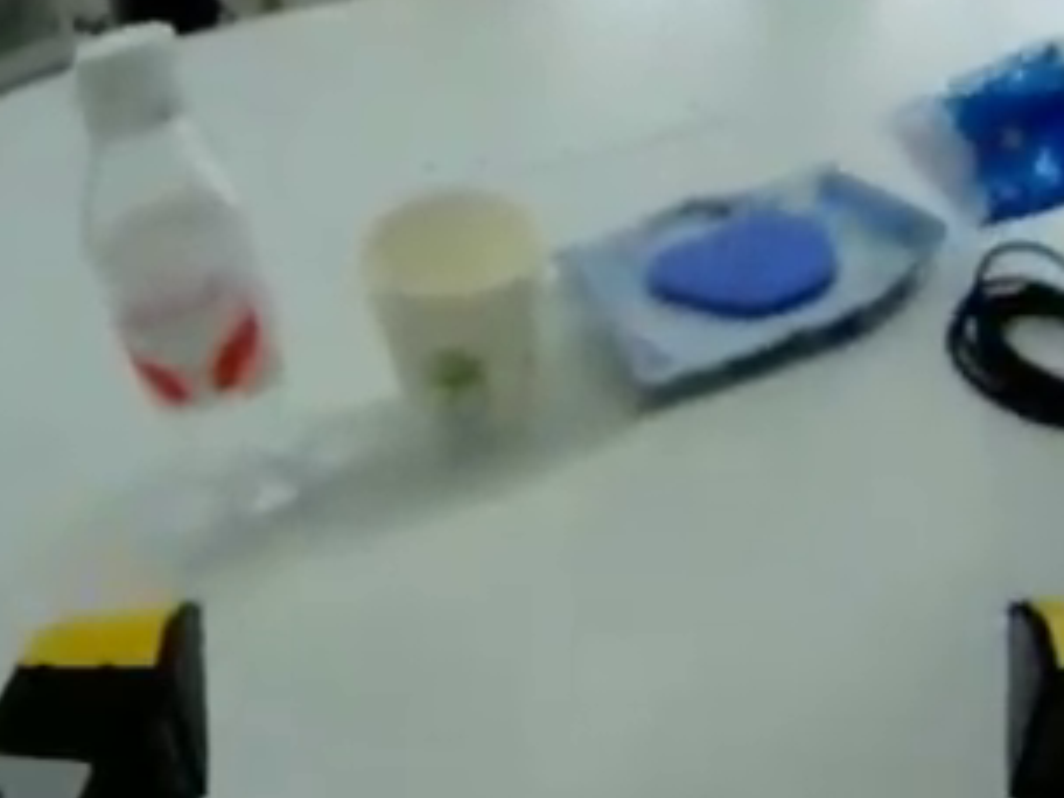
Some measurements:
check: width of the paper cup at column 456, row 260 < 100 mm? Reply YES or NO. YES
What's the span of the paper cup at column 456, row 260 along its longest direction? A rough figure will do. 92 mm
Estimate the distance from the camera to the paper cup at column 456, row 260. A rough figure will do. 253 mm
